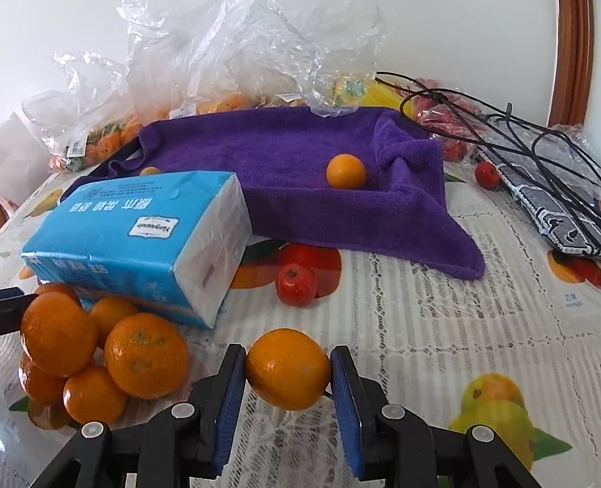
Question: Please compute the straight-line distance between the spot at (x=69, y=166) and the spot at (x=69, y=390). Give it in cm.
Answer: ~44.7 cm

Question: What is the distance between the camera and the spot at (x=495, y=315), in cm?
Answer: The depth is 15.2 cm.

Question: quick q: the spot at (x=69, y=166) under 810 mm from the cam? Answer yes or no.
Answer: Yes.

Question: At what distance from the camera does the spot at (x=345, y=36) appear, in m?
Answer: Its depth is about 0.281 m.

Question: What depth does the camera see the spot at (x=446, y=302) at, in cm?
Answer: The depth is 16.4 cm.

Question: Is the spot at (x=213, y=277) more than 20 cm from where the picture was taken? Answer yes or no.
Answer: No.

